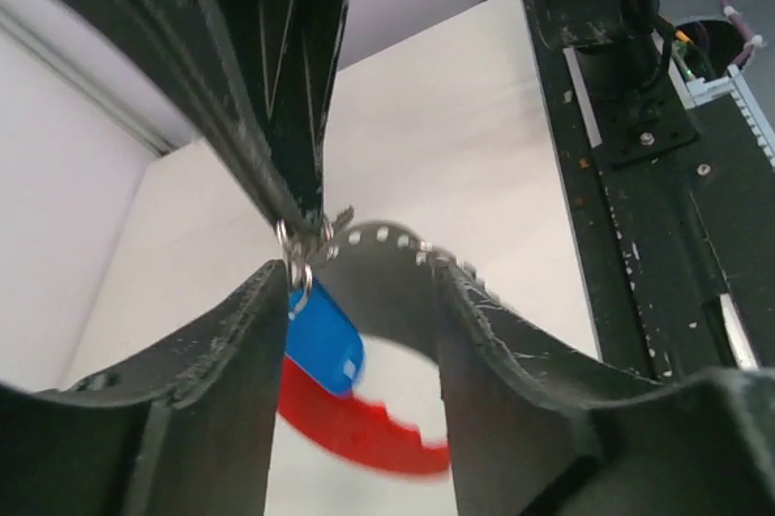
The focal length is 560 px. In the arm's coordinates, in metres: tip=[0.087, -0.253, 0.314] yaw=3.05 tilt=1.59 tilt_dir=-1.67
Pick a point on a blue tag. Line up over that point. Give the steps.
Blue tag: pixel (322, 336)
Where the gripper would land: (622, 504)
Gap right in the picture: about -0.028 m
Gap up in the picture: about -0.001 m
Picture right, in the arm's axes = (cos(yaw), sin(yaw)) = (cos(3.05), sin(3.05)) = (-0.996, 0.091)
Picture up, in the arm's axes = (-sin(yaw), cos(yaw)) = (-0.091, -0.996)
Move = gap right * picture right + gap up * picture up = -0.028 * (-0.996, 0.091) + (-0.001) * (-0.091, -0.996) = (0.028, -0.002) m
New position = tip + move = (0.087, -0.253) + (0.028, -0.002) = (0.115, -0.255) m
Distance to move = sqrt(0.028^2 + (-0.002)^2) = 0.028 m
Lined up before the move (within 0.02 m)? 0.028 >= 0.02, so no
